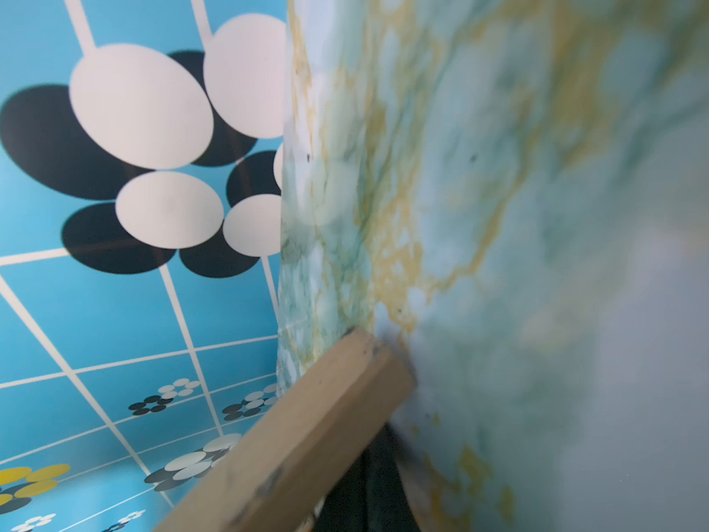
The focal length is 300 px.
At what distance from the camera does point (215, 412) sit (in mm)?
380

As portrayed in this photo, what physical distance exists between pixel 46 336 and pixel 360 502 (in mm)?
256

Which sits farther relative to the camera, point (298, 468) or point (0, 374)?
point (0, 374)

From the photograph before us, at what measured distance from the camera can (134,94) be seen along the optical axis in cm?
13.5

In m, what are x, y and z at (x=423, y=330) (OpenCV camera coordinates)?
(0.015, 0.012, 0.063)

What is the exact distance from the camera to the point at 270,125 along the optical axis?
167 mm

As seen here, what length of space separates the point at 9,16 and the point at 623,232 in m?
0.192

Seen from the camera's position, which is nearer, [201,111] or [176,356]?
[201,111]

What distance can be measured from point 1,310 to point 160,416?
20.5 centimetres

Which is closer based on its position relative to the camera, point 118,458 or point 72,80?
point 72,80

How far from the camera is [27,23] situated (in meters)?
0.110

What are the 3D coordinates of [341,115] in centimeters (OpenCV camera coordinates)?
(-0.4, -4.1, 8.6)

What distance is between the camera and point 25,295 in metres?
0.180

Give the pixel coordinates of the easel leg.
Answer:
(304, 438)

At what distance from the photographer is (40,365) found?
0.723 feet

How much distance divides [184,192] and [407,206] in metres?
0.161

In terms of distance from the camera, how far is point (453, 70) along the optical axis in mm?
51

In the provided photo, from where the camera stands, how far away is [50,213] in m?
0.155
